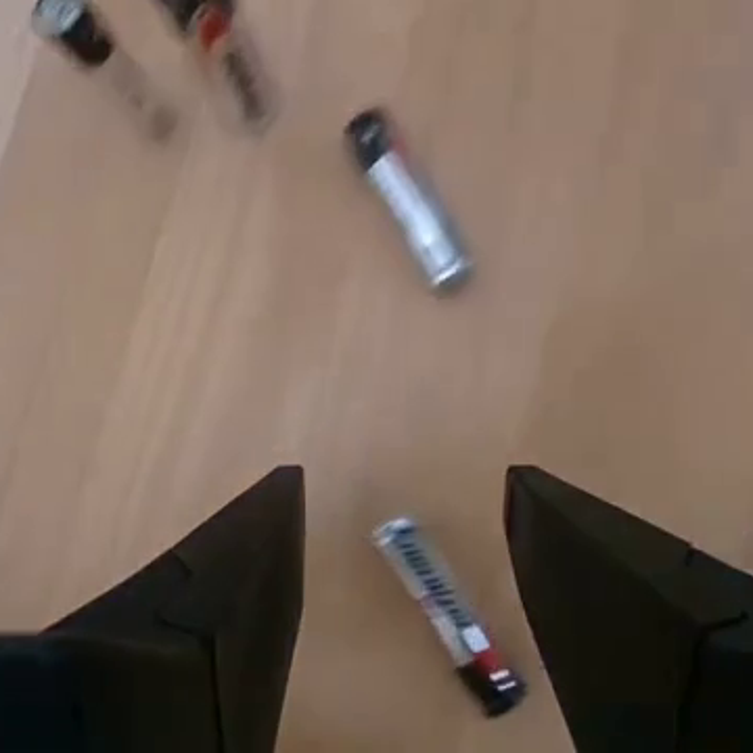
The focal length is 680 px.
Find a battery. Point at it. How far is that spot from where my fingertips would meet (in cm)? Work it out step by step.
Where the fingertips would meet: pixel (407, 502), depth ≈ 11.0 cm
Battery: pixel (494, 682), depth ≈ 13.8 cm
Ahead = object depth - fingertip depth = 13.8 - 11.0 = 2.8 cm
Right of the fingertips ≈ 2.1 cm
Down from the fingertips ≈ 4.2 cm
Distance = sqrt(ahead^2 + right^2 + down^2) = sqrt(2.8^2 + 2.1^2 + 4.2^2) = 5.5 cm
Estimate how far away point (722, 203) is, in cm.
14.8
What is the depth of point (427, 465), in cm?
14.9
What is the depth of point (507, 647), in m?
0.142
